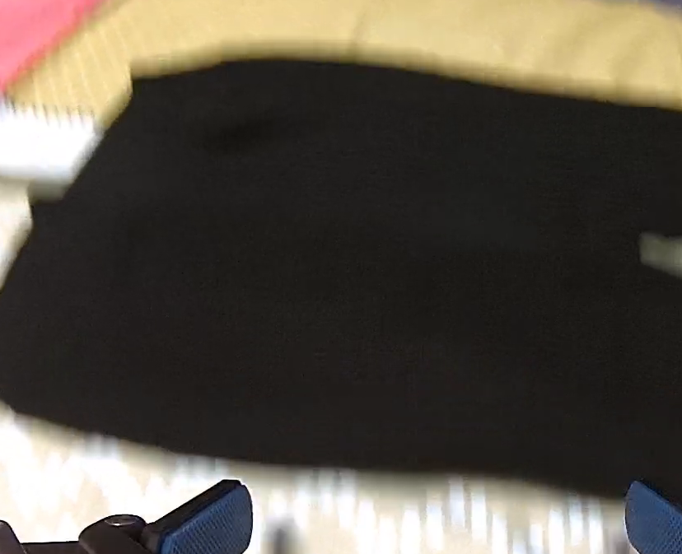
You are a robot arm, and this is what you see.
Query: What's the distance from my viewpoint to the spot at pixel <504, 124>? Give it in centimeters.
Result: 32.8
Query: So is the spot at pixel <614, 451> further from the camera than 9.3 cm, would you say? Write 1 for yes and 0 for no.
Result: 1
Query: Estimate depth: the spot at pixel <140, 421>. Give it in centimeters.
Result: 19.8
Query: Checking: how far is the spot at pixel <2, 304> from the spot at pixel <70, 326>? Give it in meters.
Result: 0.042
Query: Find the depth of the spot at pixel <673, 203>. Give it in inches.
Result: 11.4
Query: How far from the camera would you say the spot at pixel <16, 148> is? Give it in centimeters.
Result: 33.9
